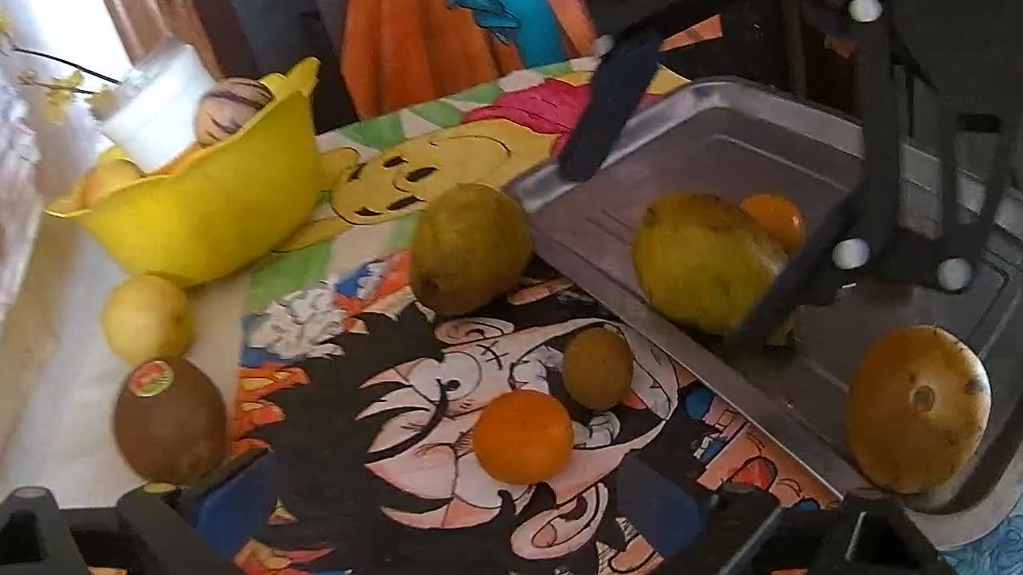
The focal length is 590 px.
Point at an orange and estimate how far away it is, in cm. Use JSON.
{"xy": [523, 440], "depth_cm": 18.5}
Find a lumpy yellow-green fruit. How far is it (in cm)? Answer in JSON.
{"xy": [470, 250], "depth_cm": 25.1}
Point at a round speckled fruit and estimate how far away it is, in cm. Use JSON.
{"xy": [918, 407], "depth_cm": 12.4}
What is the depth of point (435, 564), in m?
0.179
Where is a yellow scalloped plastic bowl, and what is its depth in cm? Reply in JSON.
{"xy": [226, 202], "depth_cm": 33.5}
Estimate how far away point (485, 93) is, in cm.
52.3
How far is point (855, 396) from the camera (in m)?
0.142
